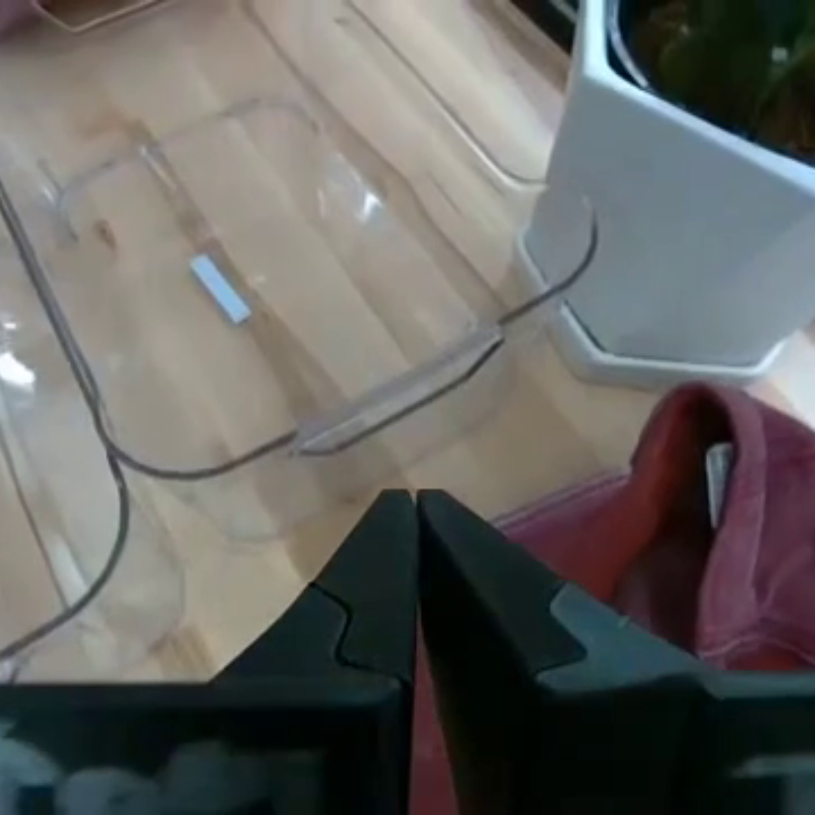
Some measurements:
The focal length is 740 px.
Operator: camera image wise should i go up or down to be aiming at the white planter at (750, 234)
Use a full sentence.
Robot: In the camera picture, the vertical way to aim at the white planter at (750, 234) is up.
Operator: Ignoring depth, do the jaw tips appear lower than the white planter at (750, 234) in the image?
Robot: Yes.
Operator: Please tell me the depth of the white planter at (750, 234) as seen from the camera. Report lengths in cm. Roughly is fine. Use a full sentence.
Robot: In camera coordinates, the white planter at (750, 234) has a depth of 22 centimeters.
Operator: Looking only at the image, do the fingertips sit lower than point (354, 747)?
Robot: No.
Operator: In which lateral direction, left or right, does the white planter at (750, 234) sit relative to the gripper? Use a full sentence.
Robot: To bring the tool in line with the white planter at (750, 234), nudge it right.
